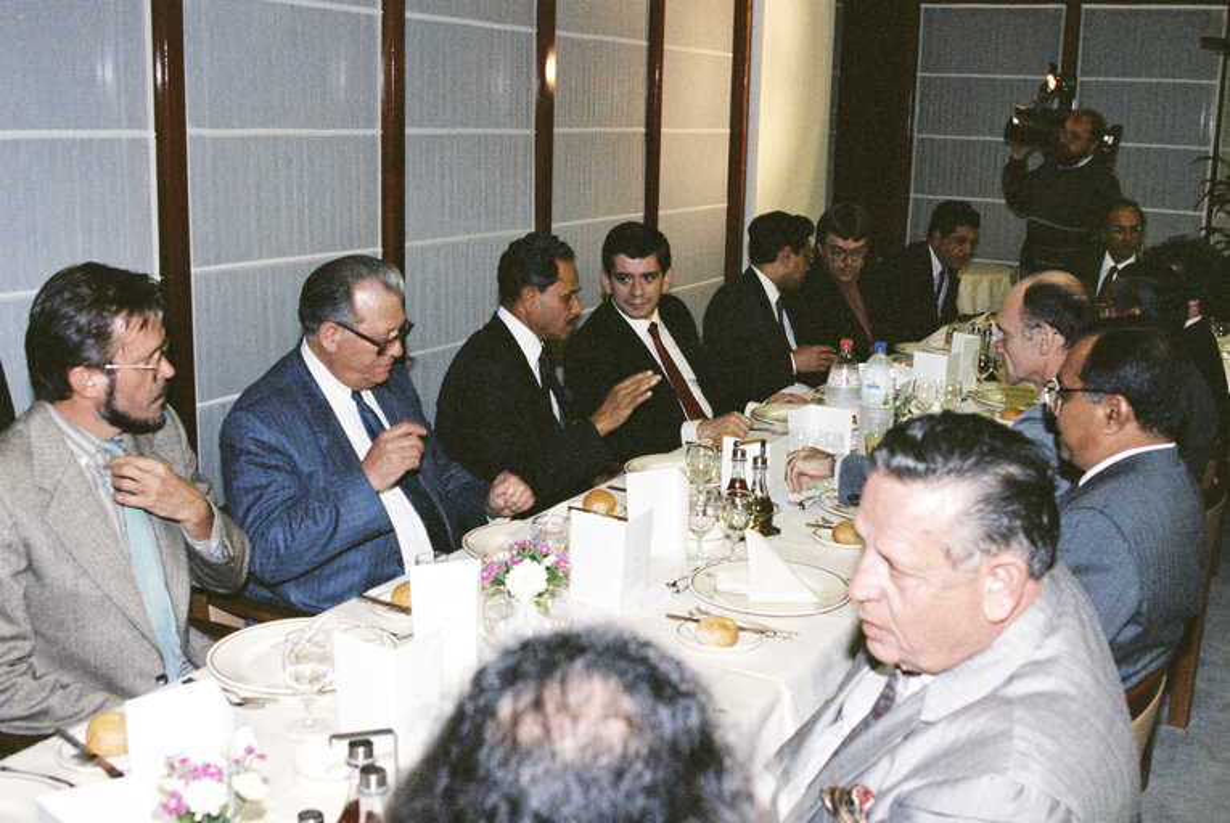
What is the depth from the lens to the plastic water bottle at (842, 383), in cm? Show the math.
Edge pixels: (842, 338), (842, 409)
Actual span across the line of sight ~ 24.7 cm
Apparent span = 409 - 338 = 71 px
Focal length ~ 1260 px
Distance from the camera = focal length * actual span / apparent span = 1260 * 24.7 / 71 = 438.3 cm
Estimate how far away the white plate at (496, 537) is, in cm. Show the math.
Edge pixels: (464, 552), (529, 520)
Actual span across the line of sight ~ 16.6 cm
Apparent span = sqrt((529 - 464)**2 + (552 - 520)**2) = 72 px
Distance from the camera = focal length * actual span / apparent span = 1260 * 16.6 / 72 = 290.5 cm
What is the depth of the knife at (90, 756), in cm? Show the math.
Edge pixels: (55, 731), (119, 778)
Actual span across the line of sight ~ 11.4 cm
Apparent span = sqrt((119 - 55)**2 + (778 - 731)**2) = 79 px
Distance from the camera = focal length * actual span / apparent span = 1260 * 11.4 / 79 = 181.8 cm
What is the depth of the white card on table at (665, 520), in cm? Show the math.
Edge pixels: (662, 466), (665, 579)
Actual span across the line of sight ~ 25.5 cm
Apparent span = sqrt((665 - 662)**2 + (579 - 466)**2) = 113 px
Distance from the camera = focal length * actual span / apparent span = 1260 * 25.5 / 113 = 284.3 cm
